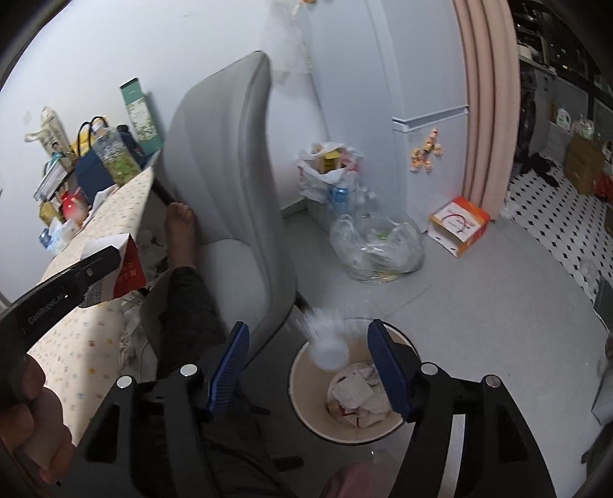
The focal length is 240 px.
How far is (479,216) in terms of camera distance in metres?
0.871

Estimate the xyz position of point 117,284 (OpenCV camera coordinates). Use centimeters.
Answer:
(-16.1, 1.9, 15.2)

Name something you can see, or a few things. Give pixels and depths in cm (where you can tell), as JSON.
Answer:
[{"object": "white bag", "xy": [326, 168]}, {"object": "fridge", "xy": [402, 77], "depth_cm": 48.7}, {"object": "orange box", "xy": [458, 222], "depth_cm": 88.5}, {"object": "cream trash bin", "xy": [302, 402], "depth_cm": 39.8}, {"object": "crushed clear plastic bottle", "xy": [326, 337]}]

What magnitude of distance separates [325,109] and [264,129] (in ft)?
2.770

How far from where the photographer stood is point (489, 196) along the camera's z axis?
82.8cm

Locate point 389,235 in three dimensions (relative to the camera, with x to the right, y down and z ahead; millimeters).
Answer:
(298, -97, 799)

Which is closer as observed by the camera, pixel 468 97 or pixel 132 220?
pixel 132 220

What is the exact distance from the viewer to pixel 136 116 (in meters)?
0.615

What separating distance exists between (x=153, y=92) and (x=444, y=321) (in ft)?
4.869

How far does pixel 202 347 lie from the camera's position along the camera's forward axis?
0.351m

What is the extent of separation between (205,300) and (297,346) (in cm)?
49.1

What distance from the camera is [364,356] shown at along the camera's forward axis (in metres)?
0.549

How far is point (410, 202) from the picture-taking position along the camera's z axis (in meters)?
0.843

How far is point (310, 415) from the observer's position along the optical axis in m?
0.384

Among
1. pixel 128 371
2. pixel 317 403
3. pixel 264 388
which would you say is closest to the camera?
pixel 317 403

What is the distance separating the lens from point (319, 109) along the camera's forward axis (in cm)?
98.1

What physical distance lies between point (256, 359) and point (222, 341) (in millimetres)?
521

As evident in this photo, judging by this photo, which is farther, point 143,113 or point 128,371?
point 128,371
